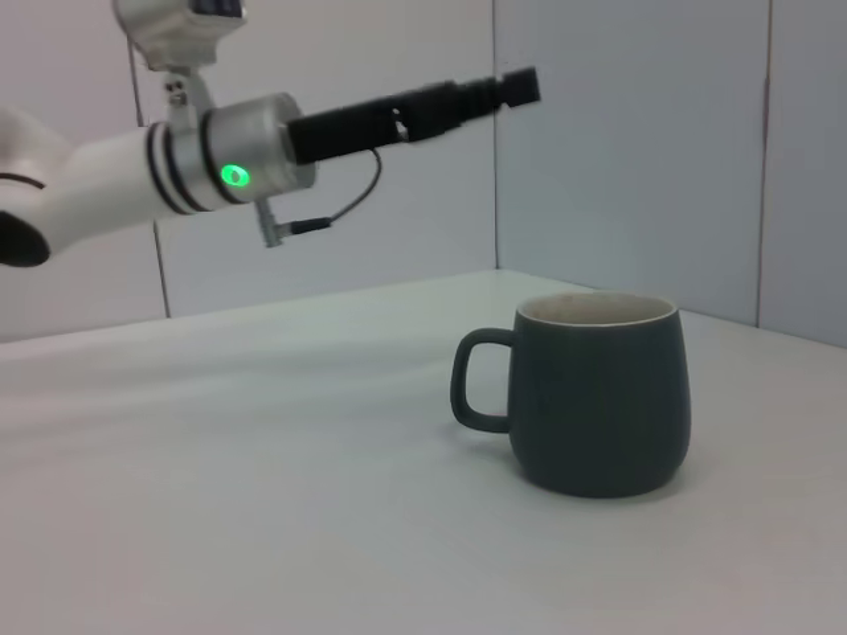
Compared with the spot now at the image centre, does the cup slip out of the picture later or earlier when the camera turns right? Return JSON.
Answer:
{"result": "later"}
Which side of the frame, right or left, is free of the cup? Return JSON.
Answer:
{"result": "left"}
